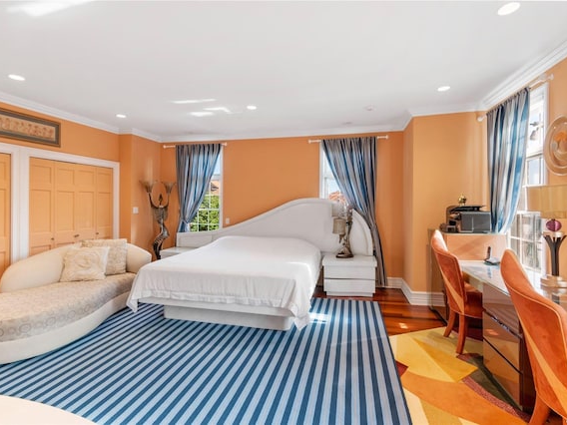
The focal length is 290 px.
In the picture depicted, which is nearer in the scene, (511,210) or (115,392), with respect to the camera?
(115,392)

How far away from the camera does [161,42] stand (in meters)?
2.23

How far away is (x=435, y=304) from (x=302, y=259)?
1768 millimetres

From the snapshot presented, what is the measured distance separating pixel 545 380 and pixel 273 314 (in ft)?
6.40

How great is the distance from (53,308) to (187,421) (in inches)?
69.0

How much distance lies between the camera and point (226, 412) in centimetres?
187

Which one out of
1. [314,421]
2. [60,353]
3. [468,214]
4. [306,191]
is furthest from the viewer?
[306,191]

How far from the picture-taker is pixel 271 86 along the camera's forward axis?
3.06 meters

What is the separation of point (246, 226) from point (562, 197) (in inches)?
155

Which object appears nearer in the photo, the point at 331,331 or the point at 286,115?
the point at 331,331

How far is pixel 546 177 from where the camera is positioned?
8.19 ft

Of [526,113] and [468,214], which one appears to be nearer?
[526,113]

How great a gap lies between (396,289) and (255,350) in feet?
9.00

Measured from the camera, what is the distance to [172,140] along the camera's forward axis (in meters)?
5.47

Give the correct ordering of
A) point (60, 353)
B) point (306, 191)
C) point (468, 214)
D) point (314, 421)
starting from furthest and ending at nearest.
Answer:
point (306, 191), point (468, 214), point (60, 353), point (314, 421)

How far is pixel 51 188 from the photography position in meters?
3.85

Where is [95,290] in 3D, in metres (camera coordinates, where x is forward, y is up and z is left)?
(3.08, -0.85, 2.04)

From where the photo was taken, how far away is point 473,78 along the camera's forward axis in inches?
113

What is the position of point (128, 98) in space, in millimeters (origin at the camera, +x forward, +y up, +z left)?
(3437, 1380, 1874)

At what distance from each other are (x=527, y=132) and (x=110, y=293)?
471 cm

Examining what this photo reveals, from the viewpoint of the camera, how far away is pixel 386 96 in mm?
3358

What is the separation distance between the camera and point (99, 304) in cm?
307

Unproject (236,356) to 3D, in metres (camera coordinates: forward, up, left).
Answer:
(2.55, -1.29, 0.42)
